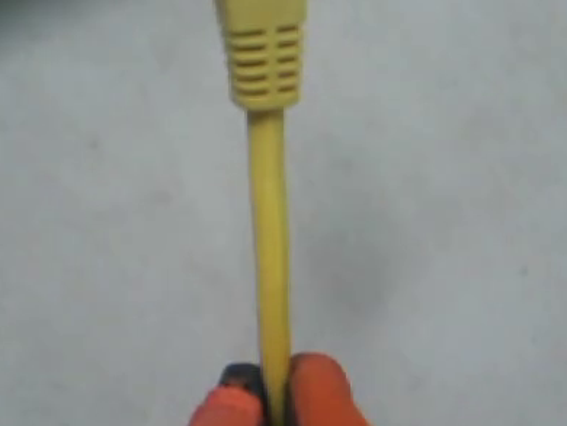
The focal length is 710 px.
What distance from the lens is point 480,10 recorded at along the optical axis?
17.2 centimetres

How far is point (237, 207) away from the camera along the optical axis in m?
0.161

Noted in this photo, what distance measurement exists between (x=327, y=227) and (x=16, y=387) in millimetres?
77

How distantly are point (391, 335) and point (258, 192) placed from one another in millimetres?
83

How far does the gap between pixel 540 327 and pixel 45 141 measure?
12.8 centimetres

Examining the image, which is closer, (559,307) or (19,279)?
(19,279)

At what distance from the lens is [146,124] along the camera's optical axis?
0.505 feet

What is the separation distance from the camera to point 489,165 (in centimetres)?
17.6

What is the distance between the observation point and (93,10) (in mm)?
149

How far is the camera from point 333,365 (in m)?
0.110

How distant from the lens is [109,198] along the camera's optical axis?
0.154 m

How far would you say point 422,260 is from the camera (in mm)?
174

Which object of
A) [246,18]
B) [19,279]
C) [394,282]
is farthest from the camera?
[394,282]

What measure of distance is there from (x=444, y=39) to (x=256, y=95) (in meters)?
0.088

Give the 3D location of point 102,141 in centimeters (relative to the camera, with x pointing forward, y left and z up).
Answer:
(15.2, 3.8, 1.5)

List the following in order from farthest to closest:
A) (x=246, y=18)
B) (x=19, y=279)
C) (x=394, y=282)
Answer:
(x=394, y=282)
(x=19, y=279)
(x=246, y=18)

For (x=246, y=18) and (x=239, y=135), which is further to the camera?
(x=239, y=135)

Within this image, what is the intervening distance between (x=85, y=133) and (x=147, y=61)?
0.020m

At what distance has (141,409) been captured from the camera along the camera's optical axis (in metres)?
0.161

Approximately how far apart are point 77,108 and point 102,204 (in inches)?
0.82

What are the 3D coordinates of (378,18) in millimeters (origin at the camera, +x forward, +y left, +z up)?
(165, -22, 44)

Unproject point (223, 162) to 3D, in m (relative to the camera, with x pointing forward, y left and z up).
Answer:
(0.159, 0.013, 0.011)

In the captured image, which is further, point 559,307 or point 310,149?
point 559,307
